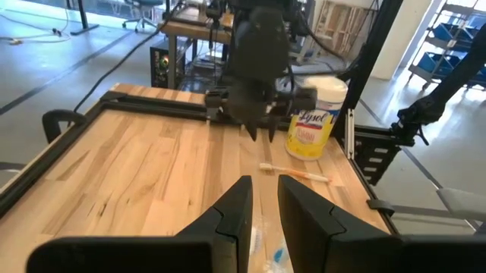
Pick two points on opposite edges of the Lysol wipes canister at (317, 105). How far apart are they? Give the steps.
Actual size ≈ 22.2 cm
Edge pixels: (297, 157), (329, 76)
Apparent size = sqrt((329 - 297)^2 + (157 - 76)^2) = 87 px
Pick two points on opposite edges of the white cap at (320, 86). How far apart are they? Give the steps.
Actual size ≈ 10.3 cm
Edge pixels: (304, 83), (347, 92)
Apparent size = sqrt((347 - 304)^2 + (92 - 83)^2) = 44 px
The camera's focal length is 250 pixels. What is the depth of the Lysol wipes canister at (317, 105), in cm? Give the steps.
Depth = focal length * actual size / apparent size = 250 * 22.2 / 87 = 63.8 cm
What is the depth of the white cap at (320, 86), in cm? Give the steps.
Depth = focal length * actual size / apparent size = 250 * 10.3 / 44 = 58.5 cm
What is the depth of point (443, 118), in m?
3.536
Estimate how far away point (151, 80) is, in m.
2.596
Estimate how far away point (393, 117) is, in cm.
325.0
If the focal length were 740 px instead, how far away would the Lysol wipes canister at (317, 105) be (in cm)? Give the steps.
Depth = focal length * actual size / apparent size = 740 * 22.2 / 87 = 188.8 cm
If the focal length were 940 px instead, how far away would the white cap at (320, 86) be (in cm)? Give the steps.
Depth = focal length * actual size / apparent size = 940 * 10.3 / 44 = 220.0 cm
